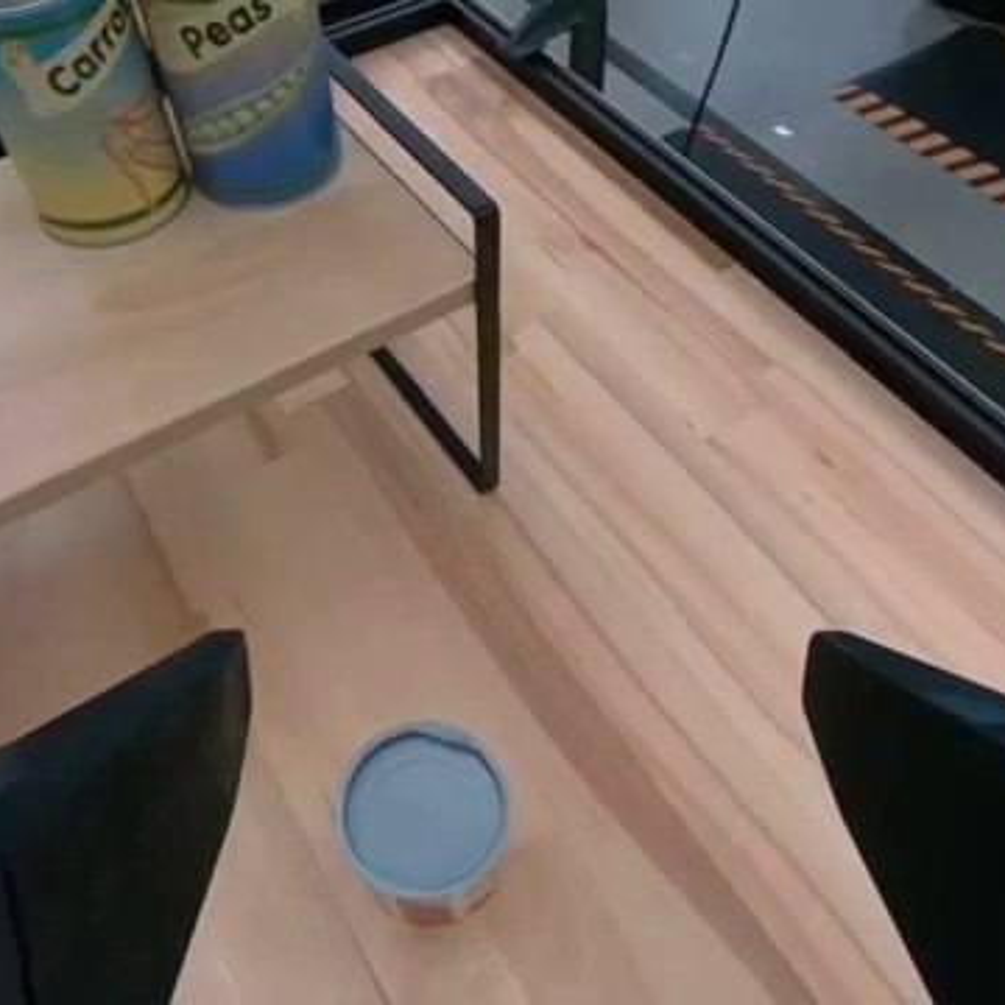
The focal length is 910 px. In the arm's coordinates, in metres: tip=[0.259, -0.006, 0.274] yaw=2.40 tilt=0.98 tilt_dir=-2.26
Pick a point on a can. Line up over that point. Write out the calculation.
Can: at (51, 54)
Spot straight below the gripper: (537, 994)
Error right in the picture ≈ -0.158 m
Error up in the picture ≈ 0.266 m
Picture right, in the arm's axes = (cos(yaw), sin(yaw)) = (cos(2.40), sin(2.40)) = (-0.737, 0.675)
Picture up, in the arm's axes = (-sin(yaw), cos(yaw)) = (-0.675, -0.737)
Move = error right × picture right + error up × picture up = -0.158 × (-0.737, 0.675) + 0.266 × (-0.675, -0.737) = (-0.063, -0.303) m
Target = tip + move = (0.259, -0.006) + (-0.063, -0.303) = (0.196, -0.309) m
Distance to move = √((-0.063)² + (-0.303)²) = 0.309 m
Lined up already (within 0.02 m)? 0.309 ≥ 0.02, so no
